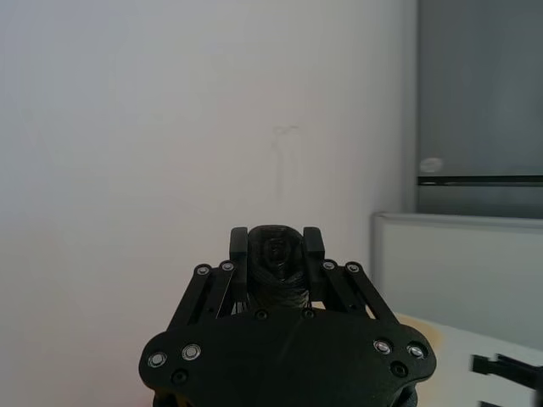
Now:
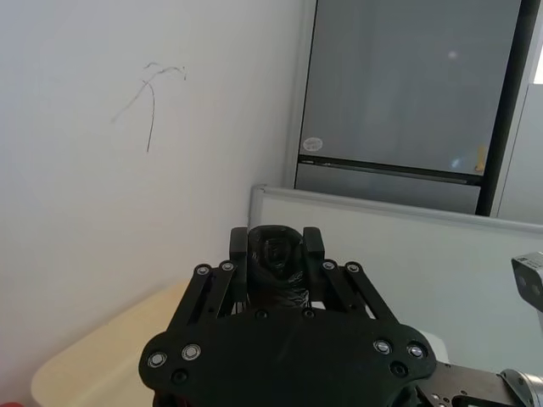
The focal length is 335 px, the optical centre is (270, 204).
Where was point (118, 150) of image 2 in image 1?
[257, 199]
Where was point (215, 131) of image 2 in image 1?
[332, 170]
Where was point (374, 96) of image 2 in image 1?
[497, 106]
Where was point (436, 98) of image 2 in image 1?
out of view
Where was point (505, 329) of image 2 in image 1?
out of view
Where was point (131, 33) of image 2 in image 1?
[260, 110]
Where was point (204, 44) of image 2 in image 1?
[315, 101]
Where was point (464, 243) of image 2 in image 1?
out of view
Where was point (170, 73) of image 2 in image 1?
[290, 131]
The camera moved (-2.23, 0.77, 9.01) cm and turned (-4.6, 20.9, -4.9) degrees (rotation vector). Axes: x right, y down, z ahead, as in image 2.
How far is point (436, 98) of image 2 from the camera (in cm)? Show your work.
Same point in image 1: out of view, so can't triangulate
Estimated depth ≈ 110.0 cm
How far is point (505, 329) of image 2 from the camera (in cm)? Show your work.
Same point in image 1: out of view, so can't triangulate
Estimated depth ≈ 81.9 cm
